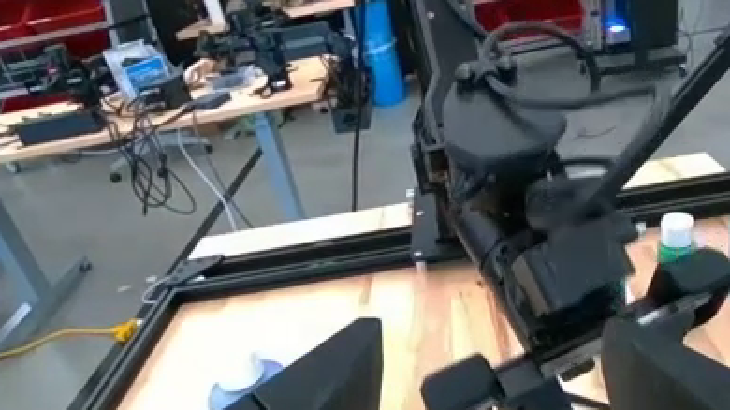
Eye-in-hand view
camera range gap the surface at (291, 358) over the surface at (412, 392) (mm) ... 89
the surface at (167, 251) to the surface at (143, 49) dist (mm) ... 1042
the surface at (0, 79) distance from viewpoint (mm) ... 4750
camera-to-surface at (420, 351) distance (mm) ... 581
